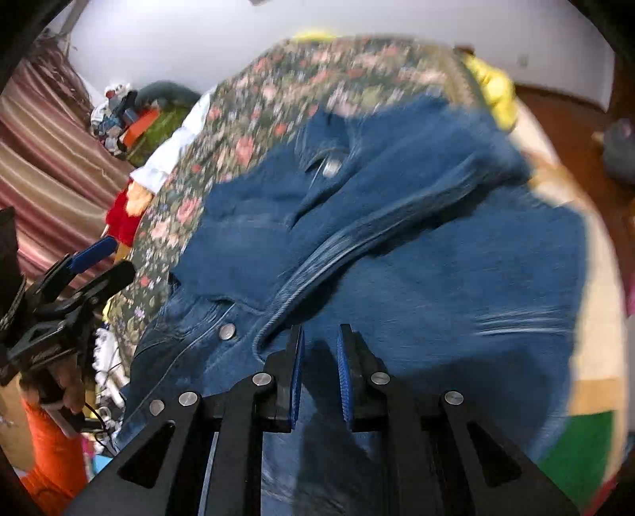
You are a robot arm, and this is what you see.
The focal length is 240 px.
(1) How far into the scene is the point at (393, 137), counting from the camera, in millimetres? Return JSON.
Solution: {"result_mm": 216}
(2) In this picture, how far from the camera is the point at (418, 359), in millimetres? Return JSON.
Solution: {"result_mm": 106}
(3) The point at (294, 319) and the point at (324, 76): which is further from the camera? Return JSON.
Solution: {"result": "point at (324, 76)"}
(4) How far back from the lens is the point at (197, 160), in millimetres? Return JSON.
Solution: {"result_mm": 480}
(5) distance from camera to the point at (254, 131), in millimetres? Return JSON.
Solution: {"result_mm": 389}
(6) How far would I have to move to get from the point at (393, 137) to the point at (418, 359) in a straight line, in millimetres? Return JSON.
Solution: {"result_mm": 211}
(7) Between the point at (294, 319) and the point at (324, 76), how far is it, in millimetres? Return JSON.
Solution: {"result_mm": 458}
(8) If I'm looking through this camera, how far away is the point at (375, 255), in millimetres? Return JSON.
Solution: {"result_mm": 146}
